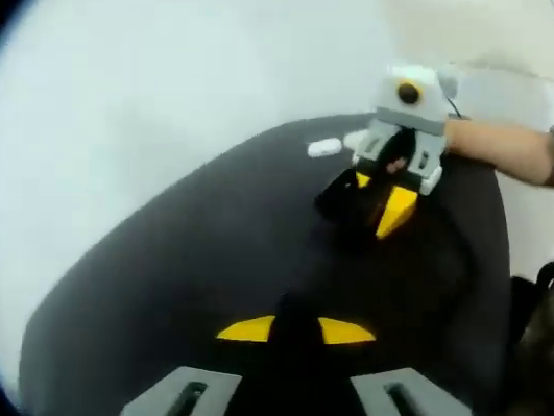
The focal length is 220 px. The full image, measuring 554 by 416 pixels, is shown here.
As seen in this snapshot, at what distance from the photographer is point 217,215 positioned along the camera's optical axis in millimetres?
305

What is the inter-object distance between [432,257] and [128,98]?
70.7 centimetres

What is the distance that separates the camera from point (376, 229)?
16.7 centimetres

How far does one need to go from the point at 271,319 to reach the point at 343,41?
29.04 inches

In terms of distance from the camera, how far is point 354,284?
0.456 feet

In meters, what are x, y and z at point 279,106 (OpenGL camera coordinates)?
(0.002, 0.404, -0.818)

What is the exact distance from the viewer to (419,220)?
16.6cm

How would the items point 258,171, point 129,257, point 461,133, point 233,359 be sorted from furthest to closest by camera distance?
point 258,171, point 129,257, point 461,133, point 233,359

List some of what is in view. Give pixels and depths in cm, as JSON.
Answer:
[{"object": "white earphone", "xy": [323, 149], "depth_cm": 36.1}, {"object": "black mat", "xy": [195, 263], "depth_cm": 22.2}]

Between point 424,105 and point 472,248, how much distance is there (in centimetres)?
14.0

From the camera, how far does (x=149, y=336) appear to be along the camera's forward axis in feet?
0.483

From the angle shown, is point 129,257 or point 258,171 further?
point 258,171

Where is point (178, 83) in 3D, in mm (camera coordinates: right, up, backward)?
(-305, 376, -547)

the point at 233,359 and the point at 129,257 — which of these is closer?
the point at 233,359

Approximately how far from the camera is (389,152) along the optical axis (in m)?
0.202

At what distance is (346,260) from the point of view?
0.527 ft

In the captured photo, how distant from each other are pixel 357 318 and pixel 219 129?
2.274 ft

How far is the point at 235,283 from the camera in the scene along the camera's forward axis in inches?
7.02
